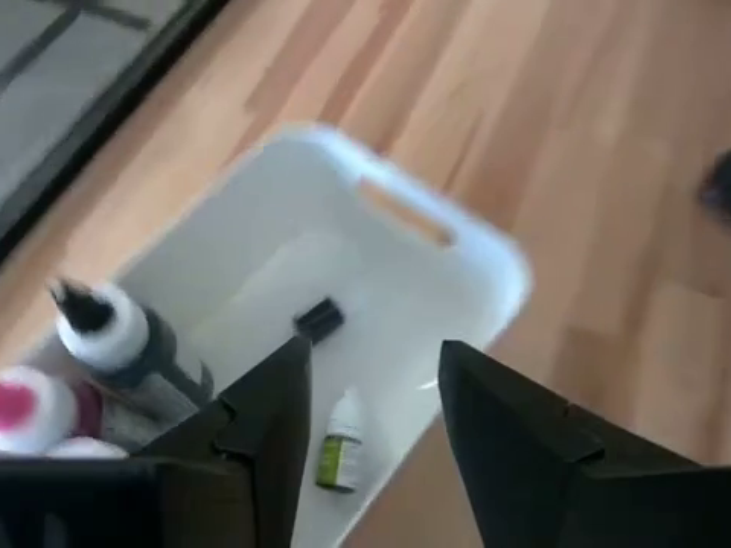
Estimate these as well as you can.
Is the white tray at [460, 274] farther from the camera than point [520, 86], or is it the other way around? Point [520, 86]
Next, the distance between point [383, 492] and the white tray at [460, 274]. About 11cm
Given point [596, 338] and point [383, 492], return the one farther from the camera. Point [596, 338]
Depth of point [443, 247] from the viewer? About 24cm
dist point [558, 436] to point [443, 247]? About 18cm
Tell me how far into the scene point [558, 436] sits, measured from the camera. About 7cm
What's the z-distance of point [486, 258] from the camera? About 22cm
